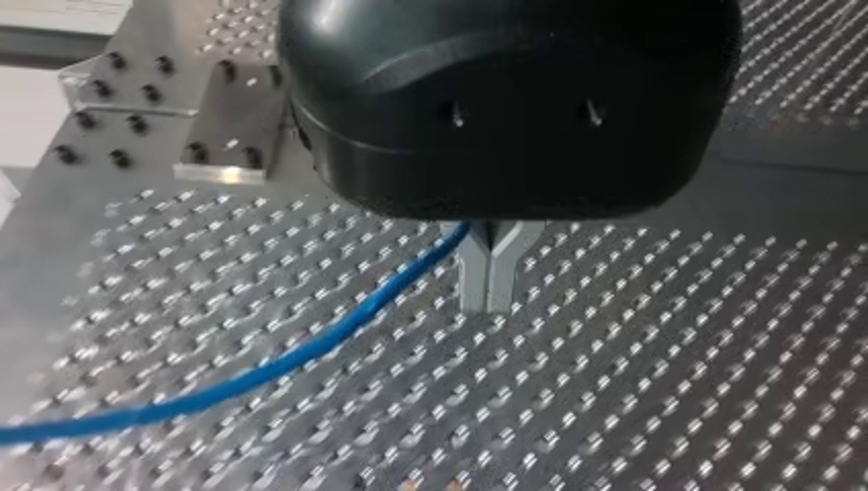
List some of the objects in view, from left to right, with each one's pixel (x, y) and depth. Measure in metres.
- black bolt: [66, 154], 0.346 m
- black bolt: [84, 119], 0.365 m
- black bolt: [117, 62], 0.402 m
- black bolt: [119, 158], 0.348 m
- black bolt: [138, 123], 0.367 m
- black bolt: [150, 93], 0.386 m
- metal plate: [152, 64], 0.410 m
- black bolt: [164, 64], 0.405 m
- black bolt: [197, 152], 0.351 m
- black bolt: [230, 70], 0.405 m
- metal plate: [236, 131], 0.371 m
- metal plate: [242, 29], 0.446 m
- black bolt: [252, 156], 0.356 m
- metal plate: [623, 359], 0.309 m
- metal plate: [799, 99], 0.472 m

